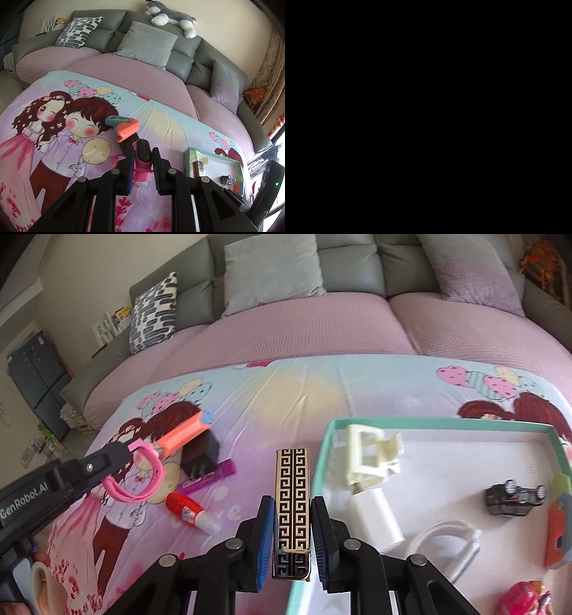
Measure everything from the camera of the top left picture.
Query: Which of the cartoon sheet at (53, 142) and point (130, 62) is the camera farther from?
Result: point (130, 62)
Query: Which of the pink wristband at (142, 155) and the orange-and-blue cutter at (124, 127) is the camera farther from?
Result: the orange-and-blue cutter
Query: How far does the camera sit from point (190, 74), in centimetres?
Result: 86.0 centimetres
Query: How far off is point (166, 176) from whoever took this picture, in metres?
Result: 0.074 metres
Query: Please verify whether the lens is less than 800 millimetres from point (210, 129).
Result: yep
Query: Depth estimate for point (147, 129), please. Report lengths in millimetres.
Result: 298 millimetres
